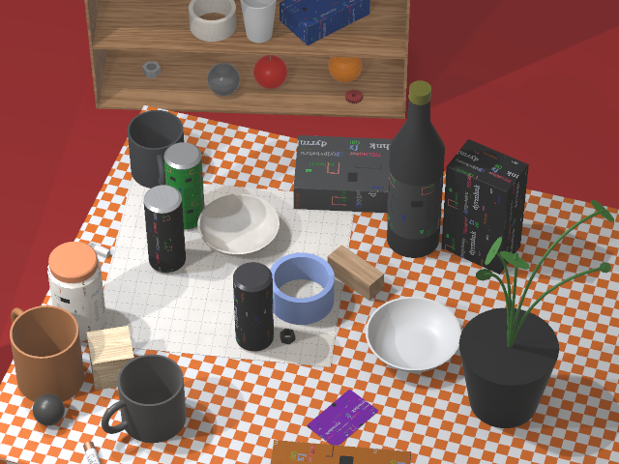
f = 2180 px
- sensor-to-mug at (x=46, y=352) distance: 301 centimetres
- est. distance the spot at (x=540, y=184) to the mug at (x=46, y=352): 150 centimetres
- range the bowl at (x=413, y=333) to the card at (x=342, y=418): 17 centimetres
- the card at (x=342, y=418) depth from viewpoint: 294 centimetres
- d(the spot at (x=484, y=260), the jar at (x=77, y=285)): 59 centimetres
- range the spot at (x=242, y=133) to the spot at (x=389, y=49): 102 centimetres
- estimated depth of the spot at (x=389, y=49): 426 centimetres
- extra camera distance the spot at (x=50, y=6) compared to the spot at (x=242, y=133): 130 centimetres
